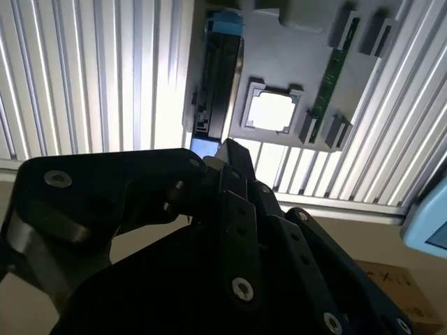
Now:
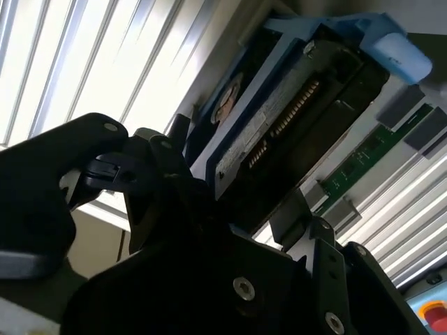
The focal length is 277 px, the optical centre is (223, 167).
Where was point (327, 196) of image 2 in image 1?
[315, 119]
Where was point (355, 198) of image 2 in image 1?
[346, 112]
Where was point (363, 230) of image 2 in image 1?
[370, 137]
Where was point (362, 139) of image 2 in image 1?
[325, 65]
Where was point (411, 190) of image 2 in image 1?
[393, 88]
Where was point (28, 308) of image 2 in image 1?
on the gripper
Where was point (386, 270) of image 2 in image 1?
[412, 165]
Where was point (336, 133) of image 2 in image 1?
[231, 71]
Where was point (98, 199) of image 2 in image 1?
hidden
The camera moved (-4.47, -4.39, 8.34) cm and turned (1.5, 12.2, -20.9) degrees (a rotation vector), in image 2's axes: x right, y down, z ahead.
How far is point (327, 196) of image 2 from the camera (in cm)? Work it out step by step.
Match in image 1: (315, 119)
Lens distortion: small
Corrected for the turn = (315, 119) rotated by (-1.5, -12.2, 20.9) degrees = (263, 152)
Shift in x = 263 - 327 = -64 px
Pixels from centre = 263 - 223 = 40 px
Depth = (focal length * move right - pixels from centre * move ahead) / shift = (277 * (-4.47) - 40 * 8.34) / (-64) = (-1238.19 - 333.6) / (-64) = -1571.79 / (-64) = 24.6 cm
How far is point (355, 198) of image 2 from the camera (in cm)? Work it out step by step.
Match in image 1: (346, 112)
Lens distortion: small
Corrected for the turn = (346, 112) rotated by (-1.5, -12.2, 20.9) degrees = (291, 157)
Shift in x = 291 - 355 = -64 px
Pixels from centre = 291 - 223 = 68 px
Depth = (focal length * move right - pixels from centre * move ahead) / shift = (277 * (-4.47) - 68 * 8.34) / (-64) = (-1238.19 - 567.12) / (-64) = -1805.31 / (-64) = 28.2 cm
